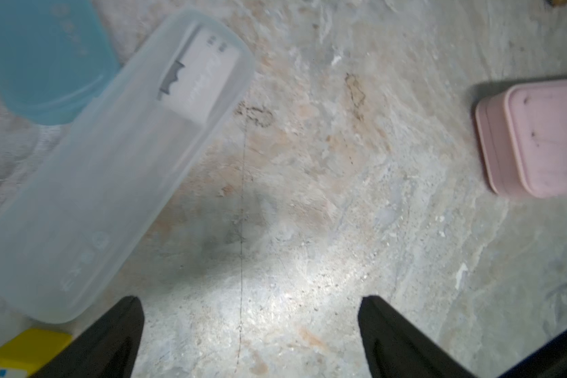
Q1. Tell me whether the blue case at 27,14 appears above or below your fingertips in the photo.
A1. above

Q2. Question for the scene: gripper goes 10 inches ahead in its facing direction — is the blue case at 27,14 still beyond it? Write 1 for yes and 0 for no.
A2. 0

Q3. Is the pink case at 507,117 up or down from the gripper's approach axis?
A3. up

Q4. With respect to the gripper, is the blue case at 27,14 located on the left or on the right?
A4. left

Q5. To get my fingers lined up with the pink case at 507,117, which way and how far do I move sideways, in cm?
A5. right: 21 centimetres

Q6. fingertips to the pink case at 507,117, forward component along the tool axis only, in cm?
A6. 12 centimetres

